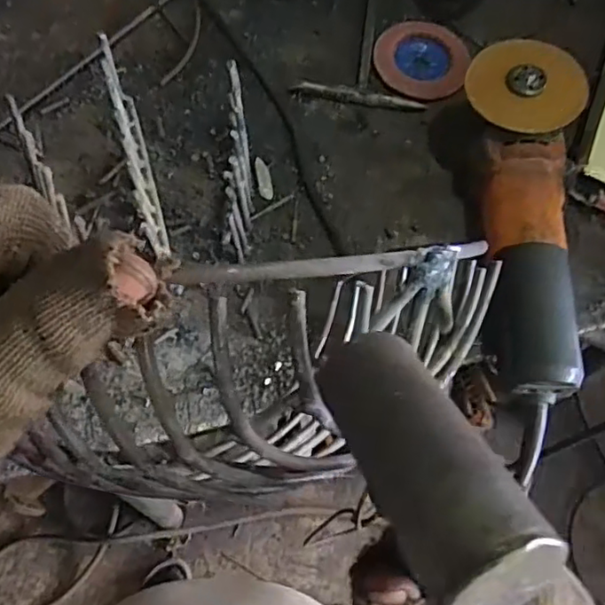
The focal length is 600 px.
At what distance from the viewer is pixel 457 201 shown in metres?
0.539

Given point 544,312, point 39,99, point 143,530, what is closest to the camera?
point 544,312

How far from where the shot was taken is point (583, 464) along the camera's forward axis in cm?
127.7

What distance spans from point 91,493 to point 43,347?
118.4cm

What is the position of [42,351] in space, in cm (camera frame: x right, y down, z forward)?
(-7.0, 1.3, 16.1)

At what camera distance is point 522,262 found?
1.478ft

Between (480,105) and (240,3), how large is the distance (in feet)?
0.973

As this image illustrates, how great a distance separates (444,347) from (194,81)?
0.449 m

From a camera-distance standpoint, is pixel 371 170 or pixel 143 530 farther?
pixel 143 530

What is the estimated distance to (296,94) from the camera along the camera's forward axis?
1.887ft

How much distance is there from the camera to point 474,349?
47.5cm

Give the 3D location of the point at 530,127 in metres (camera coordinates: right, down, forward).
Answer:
(0.171, -0.131, 0.451)

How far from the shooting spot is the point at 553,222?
1.480ft

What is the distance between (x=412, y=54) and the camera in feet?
1.967

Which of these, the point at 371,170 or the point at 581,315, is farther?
the point at 371,170

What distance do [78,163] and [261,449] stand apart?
41.5cm

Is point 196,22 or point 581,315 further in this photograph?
point 196,22

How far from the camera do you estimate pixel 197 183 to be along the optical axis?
1.741ft

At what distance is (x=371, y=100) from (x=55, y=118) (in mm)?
292

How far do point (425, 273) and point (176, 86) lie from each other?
455 millimetres

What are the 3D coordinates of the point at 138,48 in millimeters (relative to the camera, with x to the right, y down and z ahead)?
(-159, -247, 585)

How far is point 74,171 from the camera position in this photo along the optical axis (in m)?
0.527

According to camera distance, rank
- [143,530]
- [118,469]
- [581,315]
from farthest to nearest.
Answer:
[143,530], [581,315], [118,469]
